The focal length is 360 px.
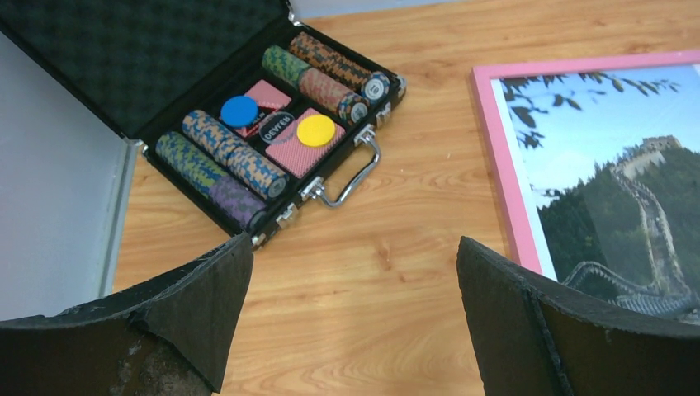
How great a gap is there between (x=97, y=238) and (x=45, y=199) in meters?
0.088

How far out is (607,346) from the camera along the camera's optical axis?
6.1cm

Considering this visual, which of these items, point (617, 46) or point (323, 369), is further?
point (617, 46)

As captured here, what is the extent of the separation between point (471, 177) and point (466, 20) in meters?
0.289

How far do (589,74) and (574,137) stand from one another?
0.113m

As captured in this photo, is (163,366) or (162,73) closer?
(163,366)

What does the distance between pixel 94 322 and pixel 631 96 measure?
60.6 centimetres

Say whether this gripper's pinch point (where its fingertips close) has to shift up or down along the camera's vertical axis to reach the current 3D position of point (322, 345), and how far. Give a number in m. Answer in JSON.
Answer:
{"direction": "down", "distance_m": 0.134}

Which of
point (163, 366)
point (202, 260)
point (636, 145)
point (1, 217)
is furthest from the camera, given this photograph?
point (636, 145)

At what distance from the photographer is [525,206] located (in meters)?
0.412

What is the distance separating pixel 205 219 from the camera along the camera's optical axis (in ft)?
1.460

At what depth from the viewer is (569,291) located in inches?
3.64

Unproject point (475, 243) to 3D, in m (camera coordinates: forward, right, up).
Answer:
(0.131, 0.044, -0.016)

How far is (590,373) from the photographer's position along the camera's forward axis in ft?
0.215

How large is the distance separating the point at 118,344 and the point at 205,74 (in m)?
0.489

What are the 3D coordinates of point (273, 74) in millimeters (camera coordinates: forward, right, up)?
(510, -119, 182)

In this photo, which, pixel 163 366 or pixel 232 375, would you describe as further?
pixel 232 375

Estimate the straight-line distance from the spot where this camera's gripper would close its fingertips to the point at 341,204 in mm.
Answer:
295

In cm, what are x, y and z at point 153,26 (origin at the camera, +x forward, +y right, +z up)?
(41.1, -23.7, 20.3)

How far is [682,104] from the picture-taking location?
46.3 centimetres

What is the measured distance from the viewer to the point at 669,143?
440 mm

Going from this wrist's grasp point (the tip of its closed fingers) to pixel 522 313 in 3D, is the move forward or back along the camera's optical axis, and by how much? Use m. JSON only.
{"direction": "back", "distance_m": 0.058}

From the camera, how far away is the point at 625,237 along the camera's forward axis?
39.4 centimetres

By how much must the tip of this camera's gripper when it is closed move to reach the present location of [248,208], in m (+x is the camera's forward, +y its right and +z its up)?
(0.245, -0.117, 0.010)

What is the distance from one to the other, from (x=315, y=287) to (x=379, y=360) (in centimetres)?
10.3

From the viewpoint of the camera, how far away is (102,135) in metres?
0.509

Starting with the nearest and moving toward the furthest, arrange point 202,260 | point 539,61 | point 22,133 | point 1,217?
1. point 202,260
2. point 1,217
3. point 22,133
4. point 539,61
